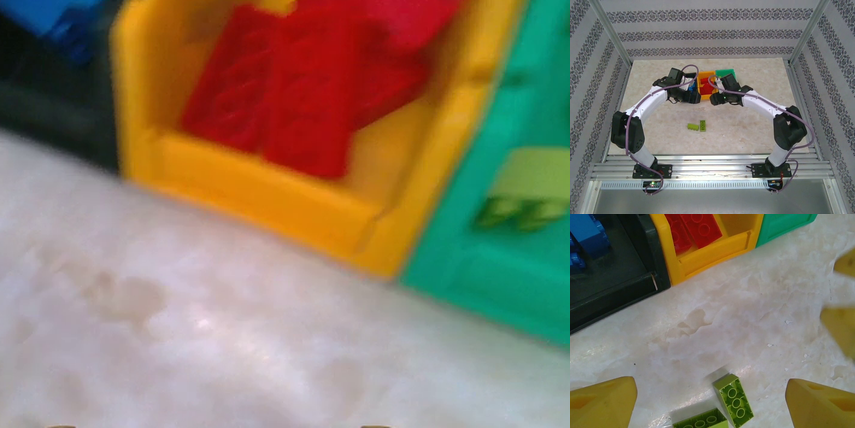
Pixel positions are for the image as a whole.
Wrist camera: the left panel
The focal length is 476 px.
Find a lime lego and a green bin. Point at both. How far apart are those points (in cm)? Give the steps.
Lime lego: pixel (534, 176), depth ≈ 16.8 cm
Green bin: pixel (505, 279), depth ≈ 15.5 cm
Offset in the image plane ≈ 4.1 cm
Depth offset = 16.8 - 15.5 = 1.3 cm
Distance = √(offset in the image plane² + depth offset²) = √(4.1² + 1.3²) = 4.3 cm
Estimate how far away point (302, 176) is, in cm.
19.3
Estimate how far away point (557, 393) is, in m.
0.186
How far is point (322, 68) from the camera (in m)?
0.184
